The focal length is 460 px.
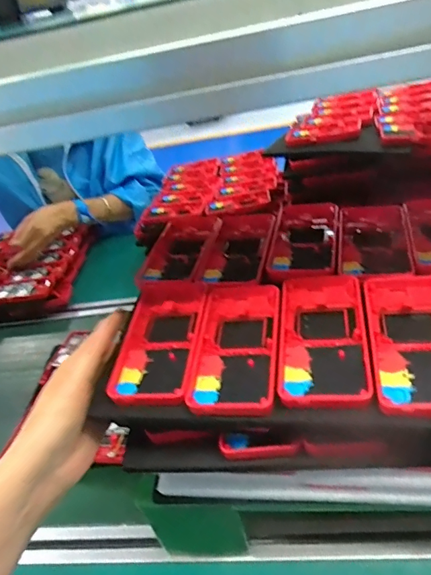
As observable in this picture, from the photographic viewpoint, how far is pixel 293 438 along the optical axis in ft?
1.096

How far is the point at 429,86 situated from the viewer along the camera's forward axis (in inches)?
35.38

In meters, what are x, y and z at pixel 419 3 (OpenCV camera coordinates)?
(0.110, -0.153, 0.245)

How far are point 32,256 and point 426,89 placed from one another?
89.9cm

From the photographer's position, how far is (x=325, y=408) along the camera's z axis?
11.93 inches

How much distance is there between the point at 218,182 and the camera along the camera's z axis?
3.393 ft

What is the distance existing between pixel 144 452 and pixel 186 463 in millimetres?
37

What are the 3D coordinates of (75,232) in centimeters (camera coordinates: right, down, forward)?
(-35.2, -13.7, 114.6)

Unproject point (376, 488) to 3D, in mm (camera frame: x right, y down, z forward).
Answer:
(124, 155, 351)

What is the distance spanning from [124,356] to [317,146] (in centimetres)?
56.8

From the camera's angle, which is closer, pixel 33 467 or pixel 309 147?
pixel 33 467

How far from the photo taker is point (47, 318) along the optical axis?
3.007 feet

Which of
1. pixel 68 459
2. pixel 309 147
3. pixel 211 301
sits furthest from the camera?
pixel 309 147

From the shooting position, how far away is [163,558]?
48.7 centimetres

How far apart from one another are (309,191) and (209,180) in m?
0.302

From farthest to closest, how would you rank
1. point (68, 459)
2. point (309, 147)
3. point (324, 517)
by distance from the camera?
point (309, 147), point (324, 517), point (68, 459)

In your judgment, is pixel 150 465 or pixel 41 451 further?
pixel 150 465

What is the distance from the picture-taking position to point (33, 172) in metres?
1.160

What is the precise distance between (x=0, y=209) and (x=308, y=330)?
1.285m

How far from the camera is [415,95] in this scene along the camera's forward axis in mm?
893

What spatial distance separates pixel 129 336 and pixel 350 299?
18.5cm

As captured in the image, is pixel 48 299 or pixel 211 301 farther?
pixel 48 299

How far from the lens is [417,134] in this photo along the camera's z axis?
0.719m
